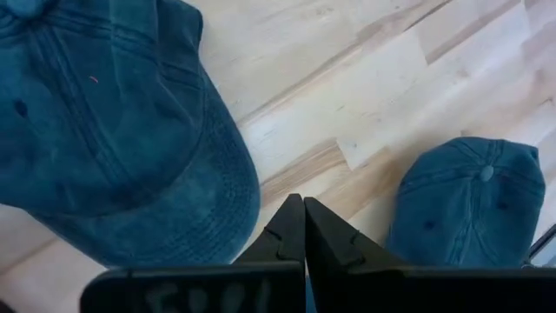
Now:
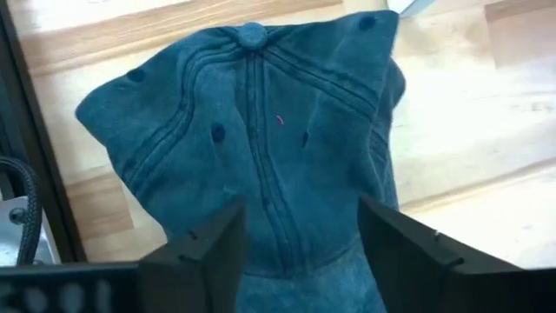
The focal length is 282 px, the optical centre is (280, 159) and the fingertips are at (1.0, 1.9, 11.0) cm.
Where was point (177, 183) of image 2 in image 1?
[3, 164]
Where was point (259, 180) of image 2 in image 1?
[83, 136]
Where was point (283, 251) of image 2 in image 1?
[117, 185]
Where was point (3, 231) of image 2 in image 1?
out of view
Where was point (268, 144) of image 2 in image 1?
[89, 105]
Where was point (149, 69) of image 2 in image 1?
out of view
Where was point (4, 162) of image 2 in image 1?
out of view
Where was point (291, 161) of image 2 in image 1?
[115, 113]
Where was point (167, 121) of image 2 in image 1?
out of view
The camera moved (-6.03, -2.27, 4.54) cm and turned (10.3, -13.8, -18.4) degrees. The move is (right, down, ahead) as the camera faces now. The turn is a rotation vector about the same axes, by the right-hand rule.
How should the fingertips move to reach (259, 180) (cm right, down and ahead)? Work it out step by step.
In image 1: (83, 136)
Lens distortion: small
Without the rotation = (83, 136) rotated by (-10.3, 13.8, 18.4) degrees = (179, 143)
Disparity in x = 179 - 259 = -80 px
Pixels from centre = 179 - 280 = -101 px
Depth = (focal length * move right - pixels from centre * move ahead) / disparity = (282 * (-6.03) - (-101) * 4.54) / (-80) = (-1700.46 - (-458.54)) / (-80) = -1241.92 / (-80) = 15.5 cm
Right of the camera = (x - centre x) * depth / focal length = (259 - 280) * 15.5 / 282 = -1.2 cm
Down from the camera = (y - centre y) * depth / focal length = (180 - 159) * 15.5 / 282 = 1.2 cm
Offset = (right, down, depth) - fingertips = (-1.2, 1.2, 15.5) - (1.0, 1.9, 11.0) = (-2.2, -0.7, 4.5) cm
Between the fingers? no
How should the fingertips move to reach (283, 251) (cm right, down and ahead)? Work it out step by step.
In image 1: (117, 185)
Lens distortion: small
Without the rotation = (117, 185) rotated by (-10.3, 13.8, 18.4) degrees = (188, 193)
Disparity in x = 188 - 283 = -95 px
Pixels from centre = 188 - 280 = -92 px
Depth = (focal length * move right - pixels from centre * move ahead) / disparity = (282 * (-6.03) - (-92) * 4.54) / (-95) = (-1700.46 - (-417.68)) / (-95) = -1282.78 / (-95) = 13.5 cm
Right of the camera = (x - centre x) * depth / focal length = (283 - 280) * 13.5 / 282 = 0.1 cm
Down from the camera = (y - centre y) * depth / focal length = (251 - 159) * 13.5 / 282 = 4.4 cm
Offset = (right, down, depth) - fingertips = (0.1, 4.4, 13.5) - (1.0, 1.9, 11.0) = (-0.9, 2.5, 2.5) cm
Between the fingers? no
